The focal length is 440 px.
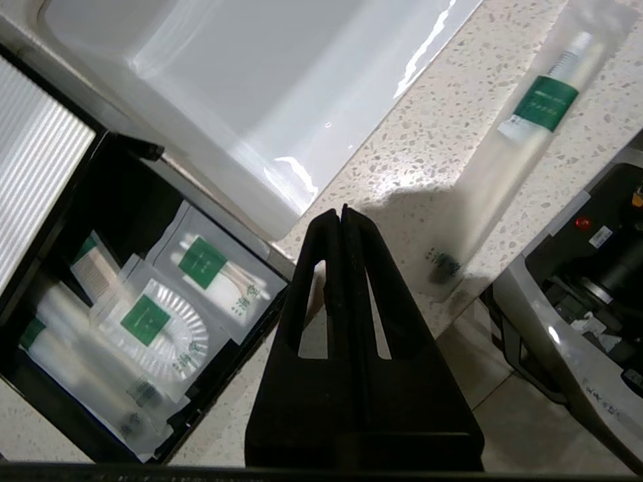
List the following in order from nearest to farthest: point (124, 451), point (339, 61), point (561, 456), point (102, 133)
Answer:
point (102, 133) < point (124, 451) < point (339, 61) < point (561, 456)

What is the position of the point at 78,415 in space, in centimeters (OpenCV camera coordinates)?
(-18.6, 13.4, 32.2)

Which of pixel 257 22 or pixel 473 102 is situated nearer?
pixel 473 102

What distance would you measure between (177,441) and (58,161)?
22.0 centimetres

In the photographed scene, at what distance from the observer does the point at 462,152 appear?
295mm

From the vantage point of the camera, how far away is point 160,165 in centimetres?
31.2

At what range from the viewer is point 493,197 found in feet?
0.953

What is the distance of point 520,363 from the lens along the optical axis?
0.925 metres

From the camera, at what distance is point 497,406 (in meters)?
1.133

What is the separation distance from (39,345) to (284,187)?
0.841ft

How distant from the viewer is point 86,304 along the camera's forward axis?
12.76 inches

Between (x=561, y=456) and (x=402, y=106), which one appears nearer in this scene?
(x=402, y=106)

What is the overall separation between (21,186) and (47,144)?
3.5 cm

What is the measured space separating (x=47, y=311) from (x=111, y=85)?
19.8 cm

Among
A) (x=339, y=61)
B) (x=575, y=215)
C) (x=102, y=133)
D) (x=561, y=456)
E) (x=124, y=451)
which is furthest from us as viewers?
(x=561, y=456)

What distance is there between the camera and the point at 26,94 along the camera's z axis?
0.932ft

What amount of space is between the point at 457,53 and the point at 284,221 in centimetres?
18.2

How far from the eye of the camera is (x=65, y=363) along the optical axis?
1.073 ft

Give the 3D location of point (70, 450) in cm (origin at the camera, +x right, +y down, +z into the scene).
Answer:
(-21.4, 17.9, 35.8)

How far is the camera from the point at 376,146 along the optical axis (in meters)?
0.304

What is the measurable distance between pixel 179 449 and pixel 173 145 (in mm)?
244

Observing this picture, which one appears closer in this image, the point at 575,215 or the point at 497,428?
the point at 575,215

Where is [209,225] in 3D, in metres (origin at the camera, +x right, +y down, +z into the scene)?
(-0.079, -0.011, 0.305)
